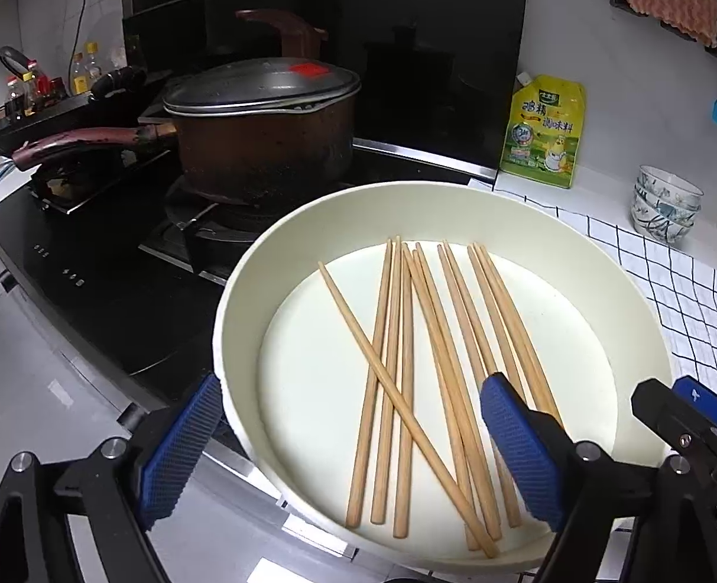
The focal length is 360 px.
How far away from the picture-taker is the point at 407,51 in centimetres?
44.5

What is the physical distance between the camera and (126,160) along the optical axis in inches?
21.11

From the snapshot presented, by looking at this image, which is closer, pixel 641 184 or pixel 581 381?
pixel 581 381

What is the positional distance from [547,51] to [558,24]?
5.3 cm

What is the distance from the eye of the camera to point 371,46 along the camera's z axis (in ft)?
1.51

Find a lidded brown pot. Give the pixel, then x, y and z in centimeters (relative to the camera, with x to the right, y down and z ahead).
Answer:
(264, 129), at (-7.4, -12.7, 25.8)

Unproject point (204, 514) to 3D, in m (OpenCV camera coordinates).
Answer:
(-0.409, 0.605, 0.779)

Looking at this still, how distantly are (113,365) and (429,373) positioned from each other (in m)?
0.25

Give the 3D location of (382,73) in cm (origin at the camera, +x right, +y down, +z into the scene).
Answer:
(3.8, -33.6, 48.6)

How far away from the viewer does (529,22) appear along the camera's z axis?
1.313 feet

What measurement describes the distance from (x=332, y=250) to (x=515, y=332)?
16.1 cm

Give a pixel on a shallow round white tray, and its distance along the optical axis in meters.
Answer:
[412,200], 0.308 meters

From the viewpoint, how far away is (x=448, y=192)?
1.001 ft

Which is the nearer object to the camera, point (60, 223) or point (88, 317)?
point (88, 317)

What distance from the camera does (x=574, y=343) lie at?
0.25m

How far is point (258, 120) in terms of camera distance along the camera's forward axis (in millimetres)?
251

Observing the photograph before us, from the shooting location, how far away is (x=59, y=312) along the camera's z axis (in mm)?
280

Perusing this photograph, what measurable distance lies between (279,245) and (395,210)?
0.370 feet

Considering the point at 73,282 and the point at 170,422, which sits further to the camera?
the point at 73,282

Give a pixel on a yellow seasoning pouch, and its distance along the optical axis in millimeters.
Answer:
[545, 129], 482 millimeters
